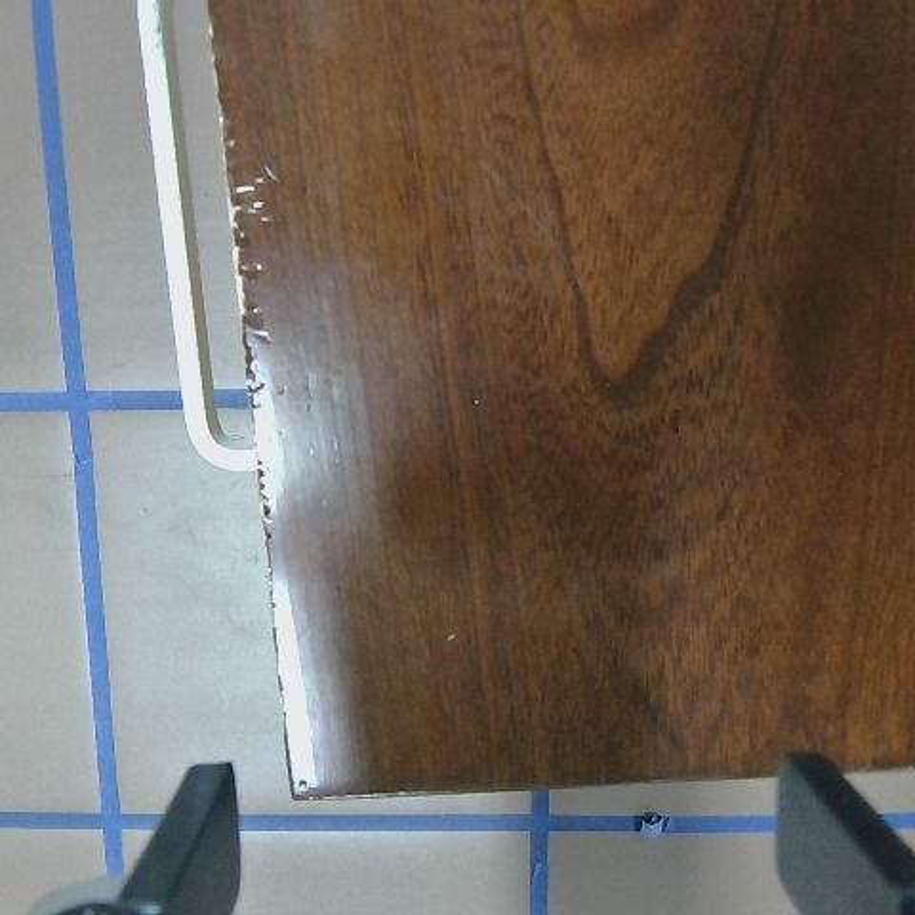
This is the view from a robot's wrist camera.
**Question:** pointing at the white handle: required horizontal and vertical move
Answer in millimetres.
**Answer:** 107 to the left, 168 up

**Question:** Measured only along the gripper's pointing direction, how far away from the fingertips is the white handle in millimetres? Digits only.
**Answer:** 166

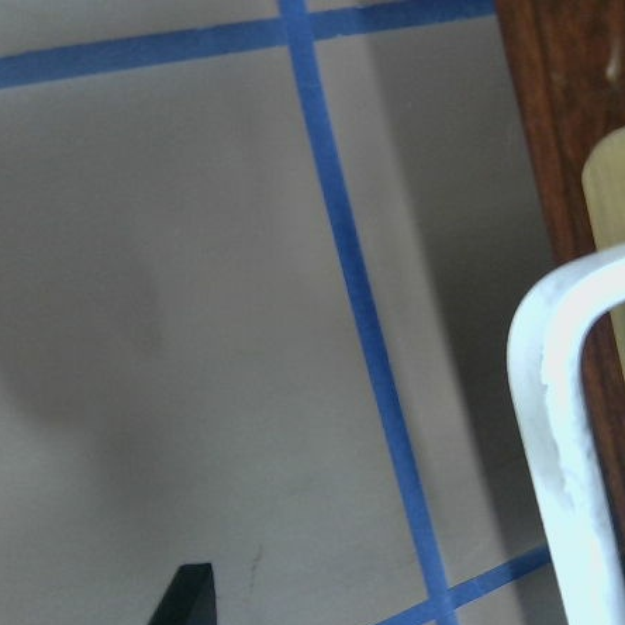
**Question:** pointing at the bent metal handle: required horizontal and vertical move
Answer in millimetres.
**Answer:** 26 to the right, 66 up

